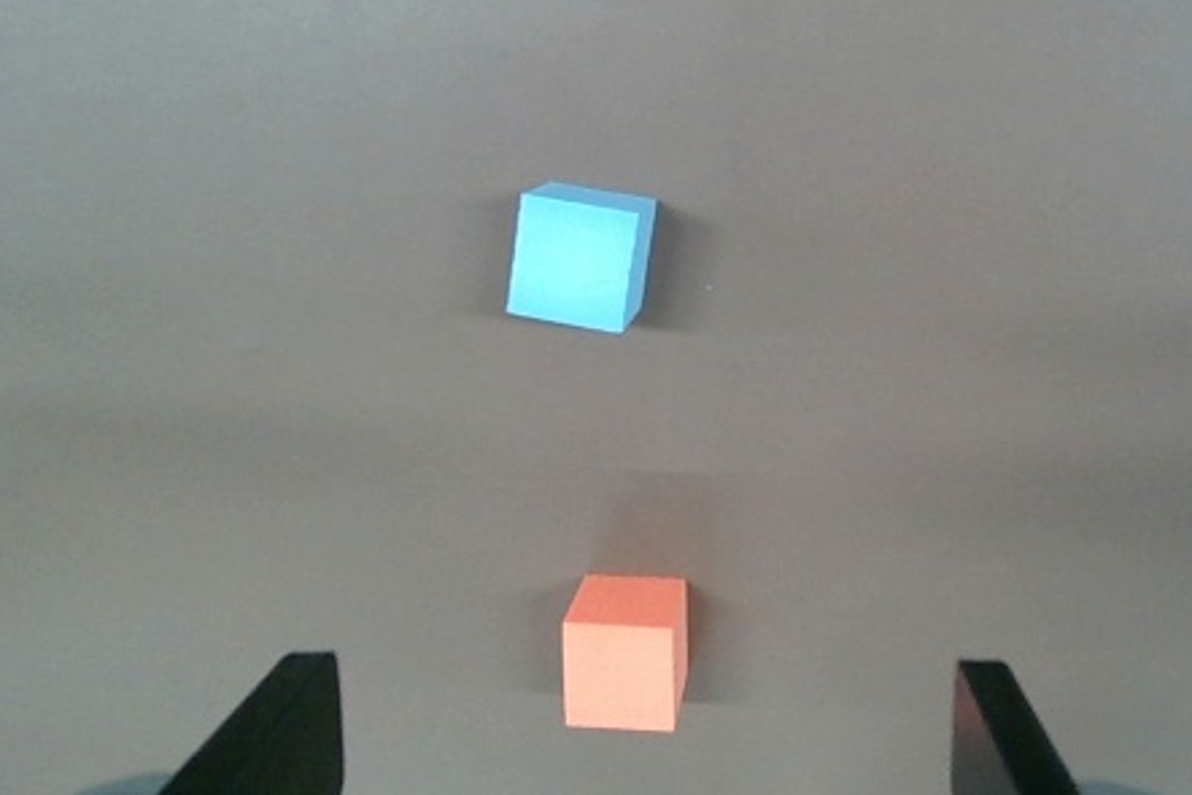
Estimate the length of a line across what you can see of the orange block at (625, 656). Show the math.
Physical span ≈ 8.4 cm
Opposite edges: (625, 575), (625, 728)
Span in the image = 728 - 575 = 153 px
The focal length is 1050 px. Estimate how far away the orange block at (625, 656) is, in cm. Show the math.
Distance = focal length * physical span / span in the image = 1050 * 8.4 / 153 = 57.6 cm
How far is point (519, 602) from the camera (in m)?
0.623
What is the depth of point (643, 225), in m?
0.536
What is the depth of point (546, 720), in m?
0.639
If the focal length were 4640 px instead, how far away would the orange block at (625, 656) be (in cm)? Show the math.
Distance = focal length * physical span / span in the image = 4640 * 8.4 / 153 = 254.7 cm
